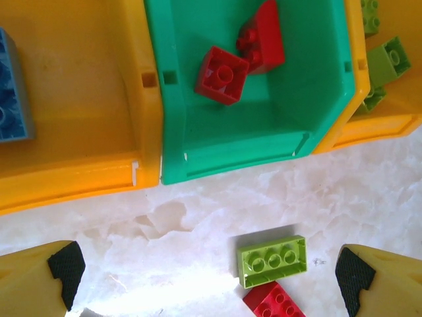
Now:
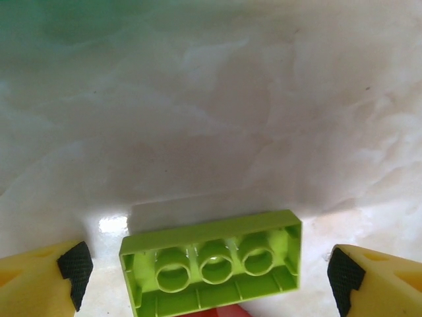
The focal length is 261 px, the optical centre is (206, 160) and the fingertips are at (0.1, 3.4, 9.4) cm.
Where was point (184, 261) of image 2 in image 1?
[261, 257]
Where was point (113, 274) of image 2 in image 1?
[228, 269]
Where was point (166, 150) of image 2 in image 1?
[252, 211]
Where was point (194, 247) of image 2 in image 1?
[264, 252]
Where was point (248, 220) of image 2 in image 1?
[283, 240]
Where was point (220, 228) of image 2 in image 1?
[272, 242]
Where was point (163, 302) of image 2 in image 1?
[254, 278]
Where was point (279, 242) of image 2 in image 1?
[296, 250]
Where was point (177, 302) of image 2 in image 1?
[259, 278]
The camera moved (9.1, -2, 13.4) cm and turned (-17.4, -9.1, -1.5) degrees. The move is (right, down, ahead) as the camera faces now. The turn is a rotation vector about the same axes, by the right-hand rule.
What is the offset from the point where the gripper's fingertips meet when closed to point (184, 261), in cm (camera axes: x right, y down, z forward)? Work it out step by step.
Same point in image 1: (261, 257)
Lens distortion: small
With the camera's turn undone = (261, 257) rotated by (17.4, 9.1, 1.5) degrees = (300, 178)
Disparity in x = 300 - 184 = 116 px
Pixels from centre = 300 - 206 = 94 px
Depth = (focal length × move right - pixels from centre × move ahead) / disparity = (261 × 9.1 - 94 × 13.4) / 116 = (2375.1 - 1259.6) / 116 = 1115.5 / 116 = 9.6 cm
Right of the camera = (x - centre x) × depth / focal length = (184 - 206) × 9.6 / 261 = -0.8 cm
Down from the camera = (y - centre y) × depth / focal length = (261 - 160) × 9.6 / 261 = 3.7 cm
From the fingertips = (right, down, depth) - fingertips = (-0.8, 3.7, 9.6) - (0.1, 3.4, 9.4) = (-0.9, 0.3, 0.2) cm
Would the fingertips close on that exact spot? yes
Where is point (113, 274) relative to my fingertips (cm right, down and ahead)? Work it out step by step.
Same point in image 1: (228, 269)
Lens distortion: small
With the camera's turn undone = (228, 269) rotated by (17.4, 9.1, 1.5) degrees = (266, 186)
Disparity in x = 266 - 113 = 153 px
Pixels from centre = 266 - 206 = 60 px
Depth = (focal length × move right - pixels from centre × move ahead) / disparity = (261 × 9.1 - 60 × 13.4) / 153 = (2375.1 - 804) / 153 = 1571.1 / 153 = 10.3 cm
Right of the camera = (x - centre x) × depth / focal length = (113 - 206) × 10.3 / 261 = -3.7 cm
Down from the camera = (y - centre y) × depth / focal length = (274 - 160) × 10.3 / 261 = 4.5 cm
From the fingertips = (right, down, depth) - fingertips = (-3.7, 4.5, 10.3) - (0.1, 3.4, 9.4) = (-3.8, 1.1, 0.9) cm
Would the fingertips close on that exact spot? maybe
